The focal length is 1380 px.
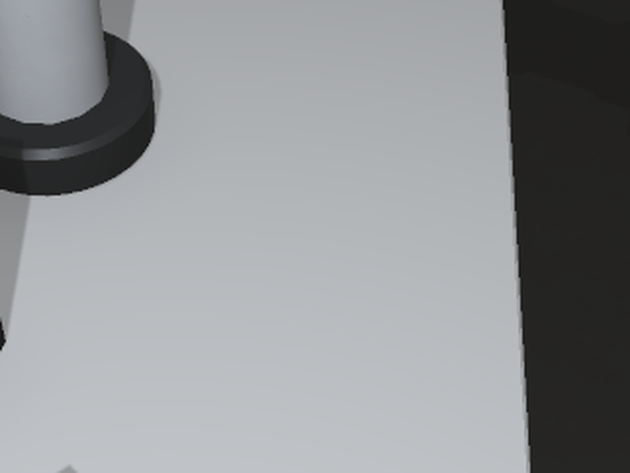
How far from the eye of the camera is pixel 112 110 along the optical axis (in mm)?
773

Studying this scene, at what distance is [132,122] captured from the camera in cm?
77.1

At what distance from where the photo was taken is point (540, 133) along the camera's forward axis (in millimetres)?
2119

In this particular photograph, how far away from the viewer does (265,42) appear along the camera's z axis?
874 mm

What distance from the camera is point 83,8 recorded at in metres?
0.728

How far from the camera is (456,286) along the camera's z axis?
0.735 meters
